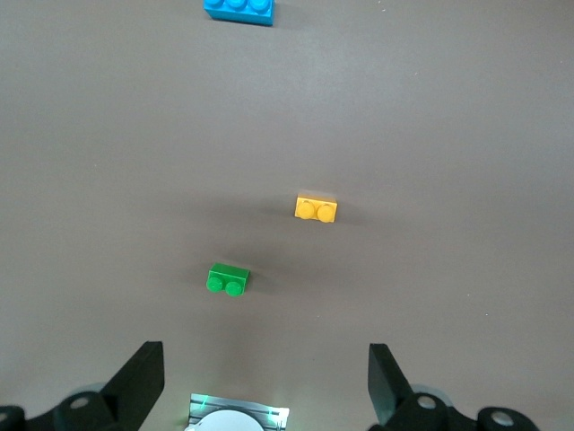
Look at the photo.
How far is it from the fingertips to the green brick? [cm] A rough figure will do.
Around 43cm to the green brick.
